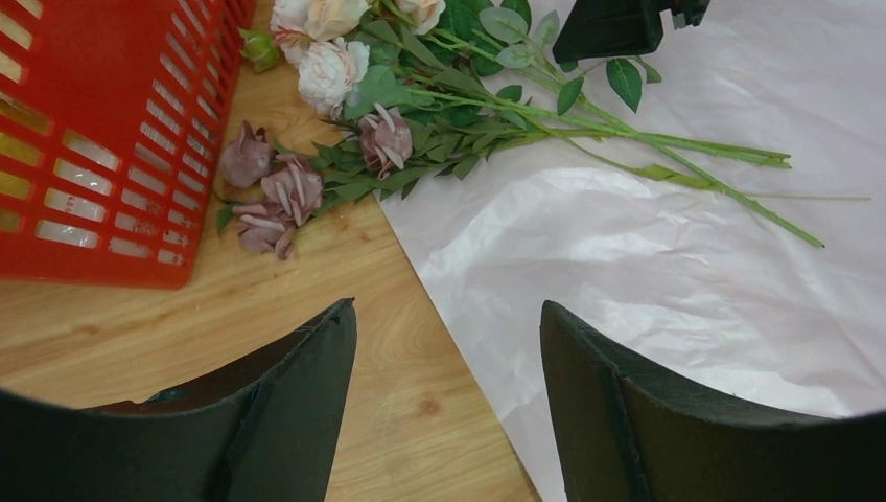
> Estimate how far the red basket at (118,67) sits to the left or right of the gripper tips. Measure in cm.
left by 17.9
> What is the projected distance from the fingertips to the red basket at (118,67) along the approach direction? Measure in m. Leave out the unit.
0.150
